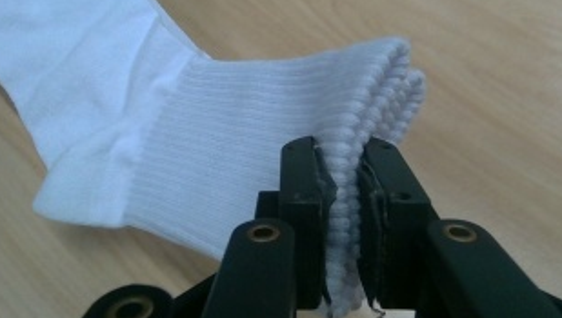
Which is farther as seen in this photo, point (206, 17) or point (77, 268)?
point (206, 17)

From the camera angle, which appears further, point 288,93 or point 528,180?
point 528,180

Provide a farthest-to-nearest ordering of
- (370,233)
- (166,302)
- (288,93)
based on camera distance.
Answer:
(288,93) → (370,233) → (166,302)

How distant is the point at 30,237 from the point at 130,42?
0.101m

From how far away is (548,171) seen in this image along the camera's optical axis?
16.6 centimetres

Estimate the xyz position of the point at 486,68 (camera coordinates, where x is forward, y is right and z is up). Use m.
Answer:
(0.195, 0.105, 0.047)

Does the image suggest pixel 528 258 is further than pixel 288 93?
Yes

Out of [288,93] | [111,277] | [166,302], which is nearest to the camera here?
[166,302]

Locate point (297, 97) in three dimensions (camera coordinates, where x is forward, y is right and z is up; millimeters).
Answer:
(125, 5, 20)

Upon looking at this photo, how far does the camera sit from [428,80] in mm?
196

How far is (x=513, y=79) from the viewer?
0.190m

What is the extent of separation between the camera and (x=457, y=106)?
7.36 inches

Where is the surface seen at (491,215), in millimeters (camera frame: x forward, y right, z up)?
(161, 88, -24)

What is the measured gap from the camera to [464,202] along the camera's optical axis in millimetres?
165

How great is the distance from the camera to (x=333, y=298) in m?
0.092

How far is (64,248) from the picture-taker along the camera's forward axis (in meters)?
0.183

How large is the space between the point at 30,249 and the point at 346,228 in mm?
162

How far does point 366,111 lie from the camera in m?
0.102

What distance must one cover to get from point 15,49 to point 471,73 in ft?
0.747

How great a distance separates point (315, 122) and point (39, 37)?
16.3 cm

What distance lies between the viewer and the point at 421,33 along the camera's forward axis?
0.210m

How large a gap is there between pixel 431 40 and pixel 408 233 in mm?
164
